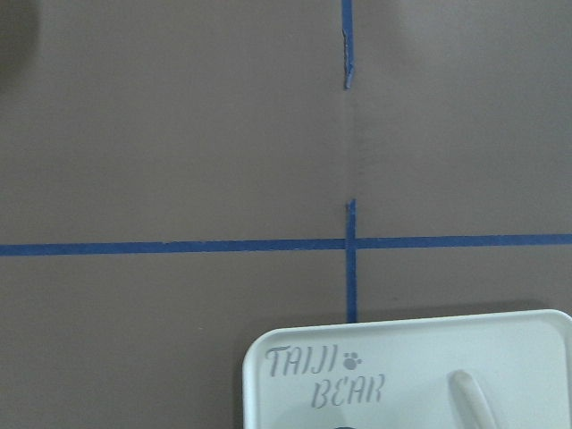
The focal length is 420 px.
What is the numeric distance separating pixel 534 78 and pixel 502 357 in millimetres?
270

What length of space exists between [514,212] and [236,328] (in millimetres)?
281

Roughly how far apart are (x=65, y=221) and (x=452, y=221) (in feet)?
1.14

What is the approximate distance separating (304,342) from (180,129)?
8.68 inches

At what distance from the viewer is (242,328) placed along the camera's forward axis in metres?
0.36

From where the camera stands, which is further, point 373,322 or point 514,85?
point 514,85

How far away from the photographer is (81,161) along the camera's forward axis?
0.37m

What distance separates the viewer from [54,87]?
1.210 ft

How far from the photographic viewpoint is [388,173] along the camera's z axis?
1.269ft

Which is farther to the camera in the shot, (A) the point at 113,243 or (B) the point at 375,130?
(B) the point at 375,130

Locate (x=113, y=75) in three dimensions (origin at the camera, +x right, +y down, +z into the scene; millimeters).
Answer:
(-155, -127, 374)

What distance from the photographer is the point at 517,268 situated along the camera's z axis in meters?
0.39

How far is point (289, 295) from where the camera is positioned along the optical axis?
1.216 ft

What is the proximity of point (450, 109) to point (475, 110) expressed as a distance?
0.079 feet

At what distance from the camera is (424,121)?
39.3 cm

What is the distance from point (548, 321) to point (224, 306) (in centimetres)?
29.8

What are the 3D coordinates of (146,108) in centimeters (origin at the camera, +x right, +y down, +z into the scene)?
(-12.6, -9.7, 37.4)

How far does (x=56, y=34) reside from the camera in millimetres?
373

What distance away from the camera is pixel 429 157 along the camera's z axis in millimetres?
391

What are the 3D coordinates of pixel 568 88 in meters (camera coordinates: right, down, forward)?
(0.279, -0.127, 0.408)
